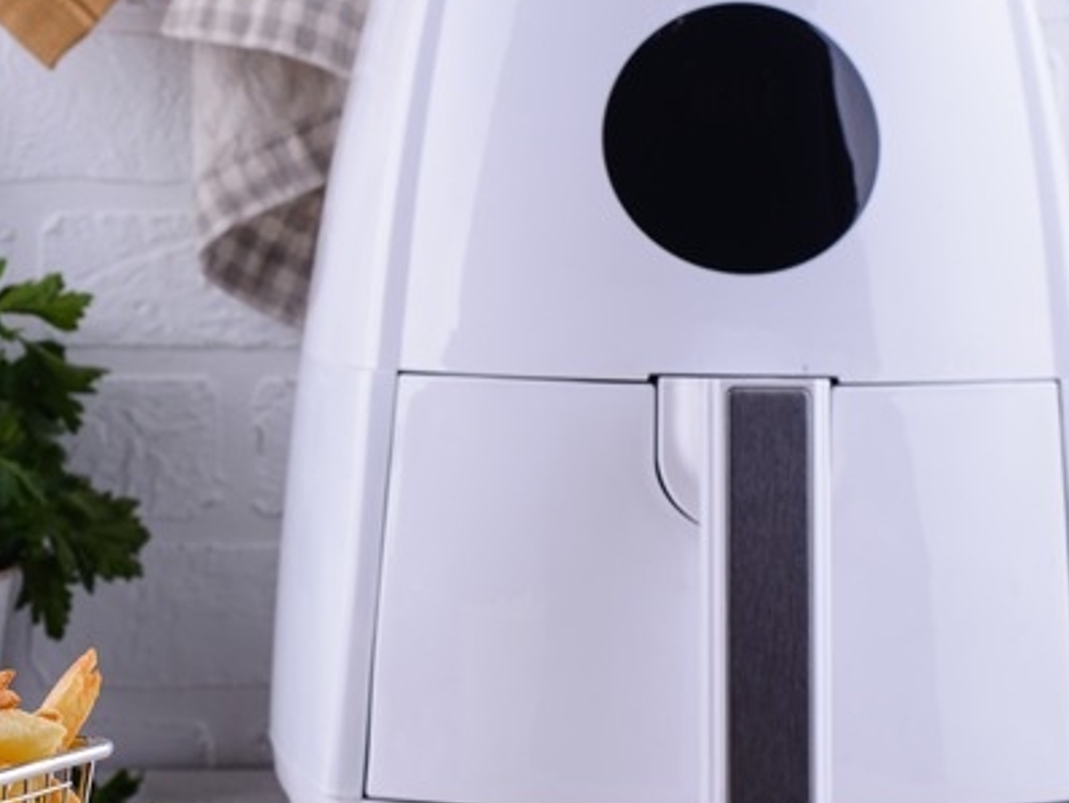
direct distance the point at (852,30)–the black circular control dial near (742,140): 6 cm.
the air fryer drawer near (538,602)–the white air fryer near (691,431) distance: 8 cm.
measured distance the point at (586,589) to the point at (721,178): 15 cm.
camera depth of the black circular control dial near (742,140): 118 cm.
measured depth of the air fryer drawer near (538,602): 118 cm.
